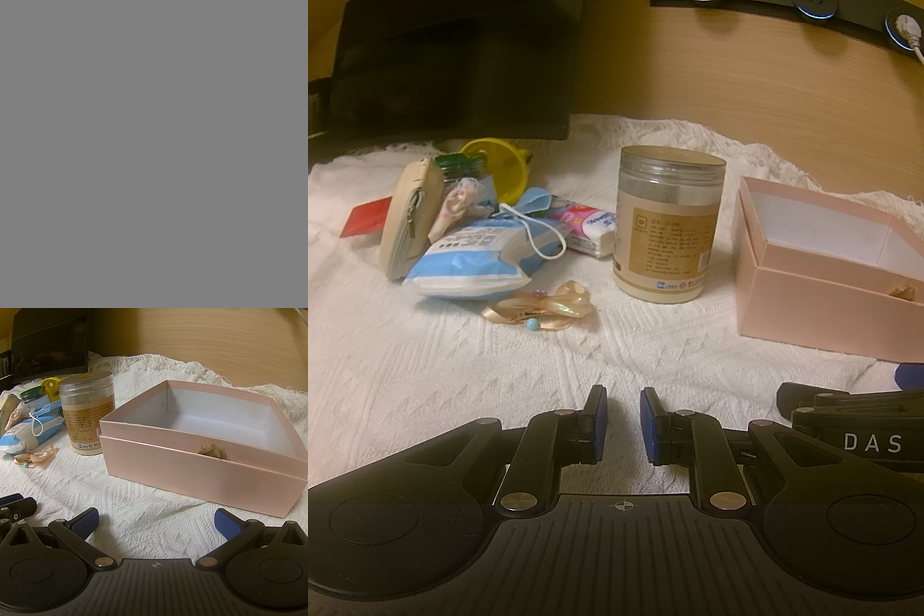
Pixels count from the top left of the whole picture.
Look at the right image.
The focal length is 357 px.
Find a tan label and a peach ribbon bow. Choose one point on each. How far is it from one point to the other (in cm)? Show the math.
Tan label: pixel (667, 223), depth ≈ 21.9 cm
Peach ribbon bow: pixel (541, 306), depth ≈ 21.9 cm
Offset across the image ≈ 9.4 cm
Depth offset = 21.9 − 21.9 = 0.0 cm
Distance = √(offset across the image² + depth offset²) = √(9.4² + 0.0²) = 9.4 cm
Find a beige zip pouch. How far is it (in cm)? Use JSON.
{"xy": [409, 218], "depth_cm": 21.3}
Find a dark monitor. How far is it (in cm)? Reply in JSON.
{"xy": [456, 67], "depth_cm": 39.1}
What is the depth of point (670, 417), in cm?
10.4
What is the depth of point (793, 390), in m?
0.158
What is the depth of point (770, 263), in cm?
19.5
